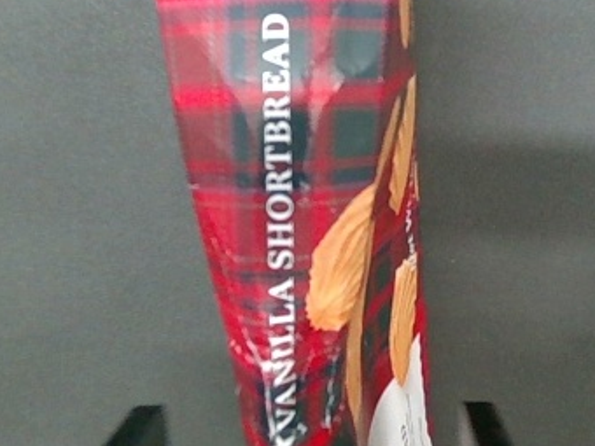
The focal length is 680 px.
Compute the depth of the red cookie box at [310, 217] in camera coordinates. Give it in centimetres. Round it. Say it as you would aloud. eleven centimetres
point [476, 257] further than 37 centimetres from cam no
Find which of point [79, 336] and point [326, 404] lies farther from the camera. point [79, 336]
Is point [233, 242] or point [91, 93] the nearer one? point [233, 242]
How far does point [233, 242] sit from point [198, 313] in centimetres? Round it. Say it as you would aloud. thirteen centimetres
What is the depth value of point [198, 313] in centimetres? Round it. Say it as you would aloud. twenty-three centimetres
